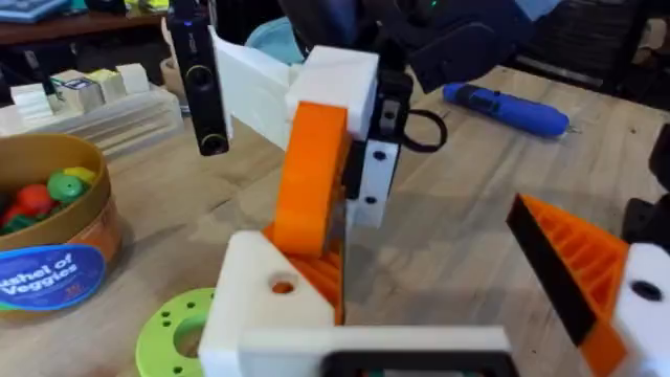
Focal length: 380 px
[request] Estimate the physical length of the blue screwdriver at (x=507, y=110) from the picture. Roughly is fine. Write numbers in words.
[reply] Eight inches
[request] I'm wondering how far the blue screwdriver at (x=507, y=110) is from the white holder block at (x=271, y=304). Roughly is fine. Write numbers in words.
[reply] Twenty-three inches
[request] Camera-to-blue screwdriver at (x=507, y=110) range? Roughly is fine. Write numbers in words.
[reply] Twenty-four inches
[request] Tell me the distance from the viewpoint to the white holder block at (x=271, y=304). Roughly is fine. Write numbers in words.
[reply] Six inches
